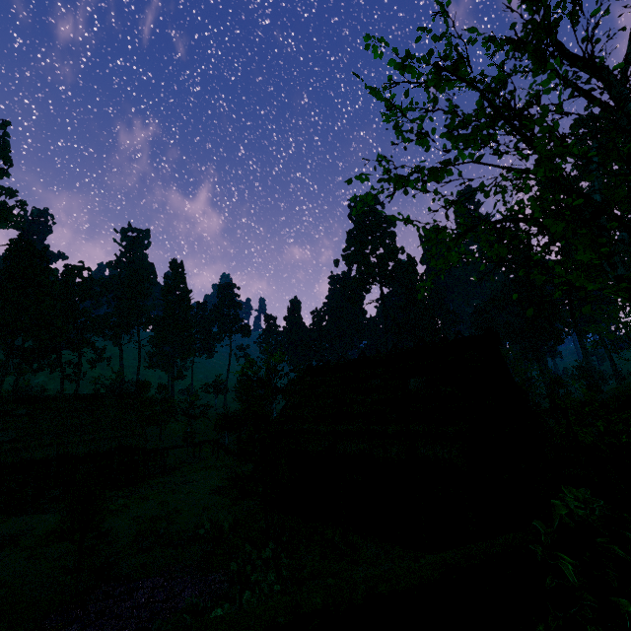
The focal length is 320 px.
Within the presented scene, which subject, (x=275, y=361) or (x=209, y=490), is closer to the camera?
(x=209, y=490)

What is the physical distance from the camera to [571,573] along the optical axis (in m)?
1.45

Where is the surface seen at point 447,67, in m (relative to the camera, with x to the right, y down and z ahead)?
(3.44, -6.48, 8.25)

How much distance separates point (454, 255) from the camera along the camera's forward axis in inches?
384

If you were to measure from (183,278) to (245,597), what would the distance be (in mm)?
67165

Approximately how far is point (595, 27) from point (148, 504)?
2879 cm

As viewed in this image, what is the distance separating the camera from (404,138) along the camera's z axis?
307 inches

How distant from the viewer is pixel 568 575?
145cm

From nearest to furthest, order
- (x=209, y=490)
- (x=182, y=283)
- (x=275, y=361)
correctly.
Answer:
(x=209, y=490) < (x=275, y=361) < (x=182, y=283)

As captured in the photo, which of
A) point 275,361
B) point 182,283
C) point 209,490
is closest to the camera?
point 209,490

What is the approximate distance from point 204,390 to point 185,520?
4918 centimetres

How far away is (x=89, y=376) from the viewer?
79562mm

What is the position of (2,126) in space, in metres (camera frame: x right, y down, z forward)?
(-58.48, -35.27, 58.94)

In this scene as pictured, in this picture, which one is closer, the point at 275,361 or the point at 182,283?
the point at 275,361

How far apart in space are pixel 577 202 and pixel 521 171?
1676 mm

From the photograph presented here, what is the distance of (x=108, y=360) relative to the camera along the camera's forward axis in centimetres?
5731

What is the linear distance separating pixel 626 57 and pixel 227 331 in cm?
7471

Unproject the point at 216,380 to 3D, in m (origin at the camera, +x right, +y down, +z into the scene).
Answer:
(-20.89, 13.61, 66.50)

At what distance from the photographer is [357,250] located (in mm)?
78000

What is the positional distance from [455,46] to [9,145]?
84385 millimetres

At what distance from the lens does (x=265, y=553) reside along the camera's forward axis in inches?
497

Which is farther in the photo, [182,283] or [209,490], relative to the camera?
[182,283]

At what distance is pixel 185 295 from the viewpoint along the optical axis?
68.2 m
